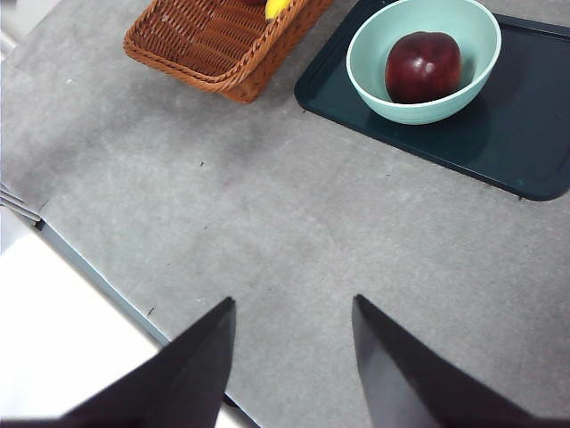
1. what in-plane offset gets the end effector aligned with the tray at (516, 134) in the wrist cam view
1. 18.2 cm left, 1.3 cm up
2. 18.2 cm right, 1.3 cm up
2
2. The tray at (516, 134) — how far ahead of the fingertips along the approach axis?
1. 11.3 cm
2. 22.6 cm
2
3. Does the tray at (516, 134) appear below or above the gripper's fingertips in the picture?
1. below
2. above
2
